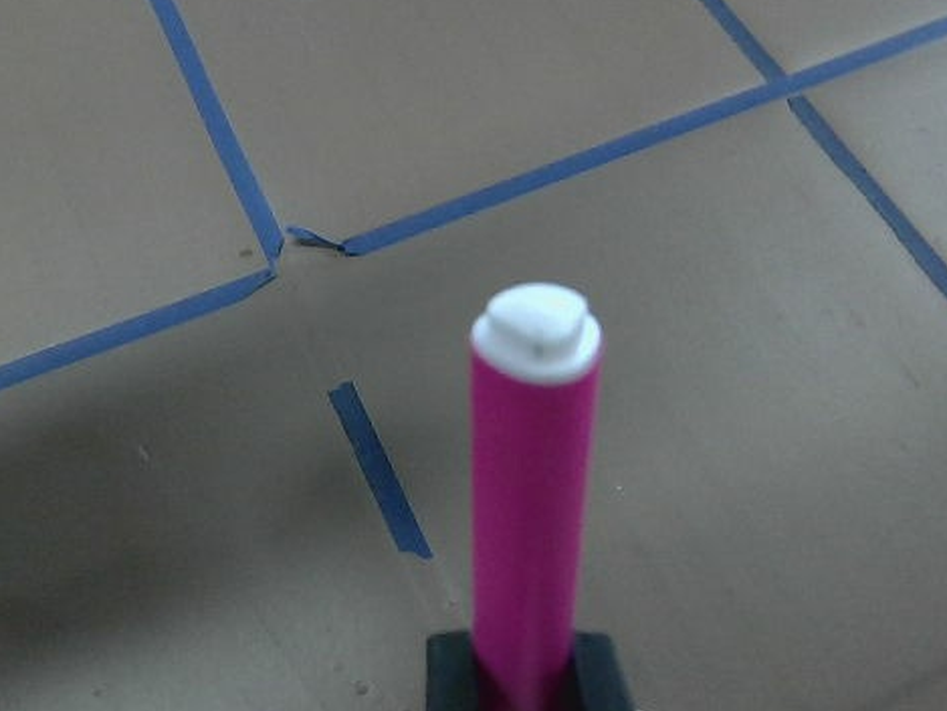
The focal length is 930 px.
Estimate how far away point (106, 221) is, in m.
0.388
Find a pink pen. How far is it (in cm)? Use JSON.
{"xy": [538, 338], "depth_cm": 10.8}
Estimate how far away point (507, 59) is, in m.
0.432
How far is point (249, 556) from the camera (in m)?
0.322
